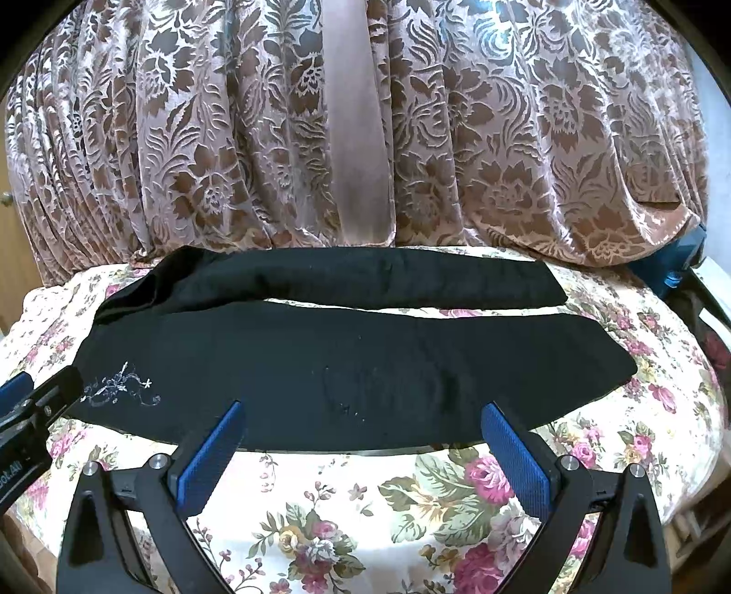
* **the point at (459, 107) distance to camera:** 39.9 cm
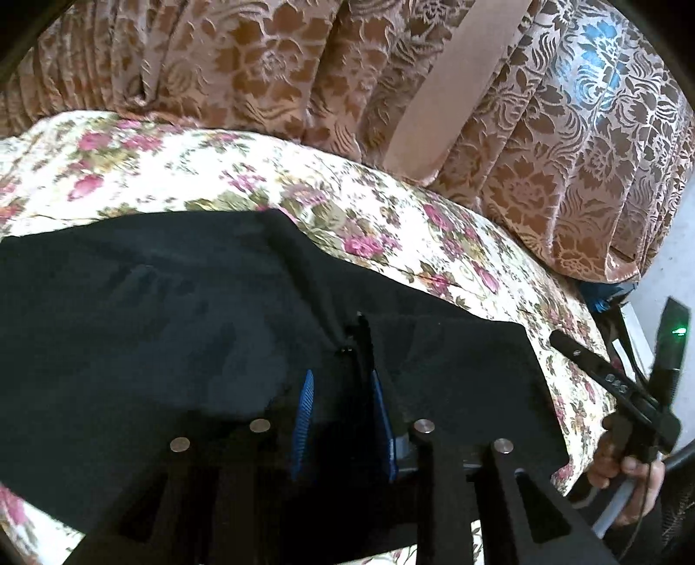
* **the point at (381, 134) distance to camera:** 43.6 cm
